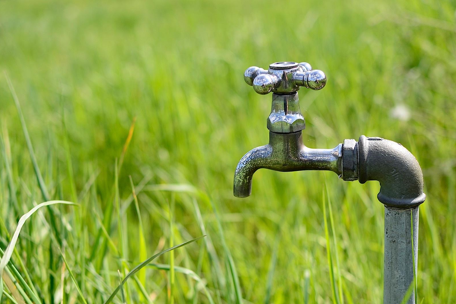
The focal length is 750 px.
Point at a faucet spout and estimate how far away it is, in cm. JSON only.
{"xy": [283, 159], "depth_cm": 50.7}
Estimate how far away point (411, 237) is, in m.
0.479
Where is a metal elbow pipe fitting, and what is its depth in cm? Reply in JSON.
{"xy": [385, 169], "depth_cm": 47.6}
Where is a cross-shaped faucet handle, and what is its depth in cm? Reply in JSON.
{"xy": [284, 78], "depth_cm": 47.6}
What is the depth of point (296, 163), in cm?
50.6
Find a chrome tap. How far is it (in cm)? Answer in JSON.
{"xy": [284, 125], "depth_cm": 49.0}
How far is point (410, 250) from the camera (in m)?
0.484
